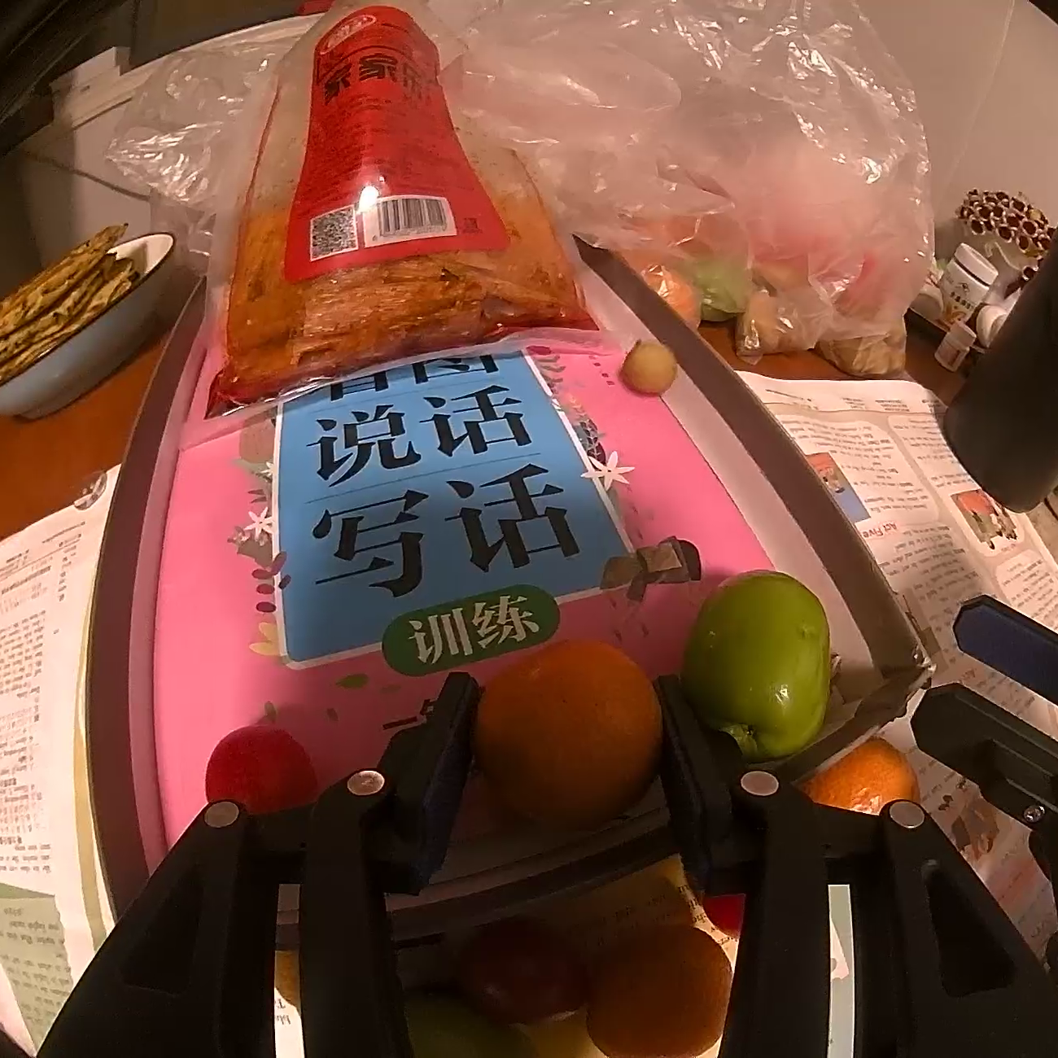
Question: Compared to 63 millimetres, is the orange @ <567, 725> wider? (yes/no)
Answer: No

